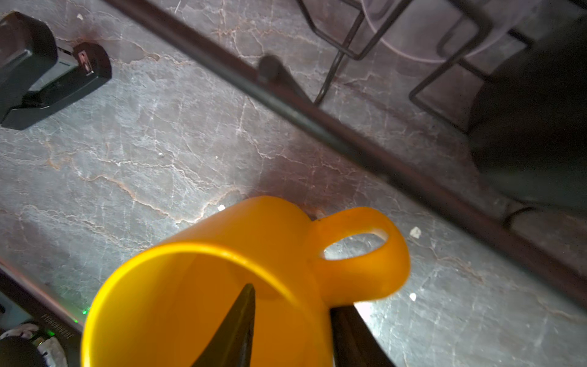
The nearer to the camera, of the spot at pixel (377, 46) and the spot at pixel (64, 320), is the spot at pixel (377, 46).
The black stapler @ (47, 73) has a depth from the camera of 15cm.
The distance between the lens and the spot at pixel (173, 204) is 17cm.
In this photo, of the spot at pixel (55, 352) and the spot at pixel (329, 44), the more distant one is the spot at pixel (55, 352).
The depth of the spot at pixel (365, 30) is 14cm.
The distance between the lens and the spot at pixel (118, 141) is 17cm.
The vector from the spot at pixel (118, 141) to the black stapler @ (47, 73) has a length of 6cm.
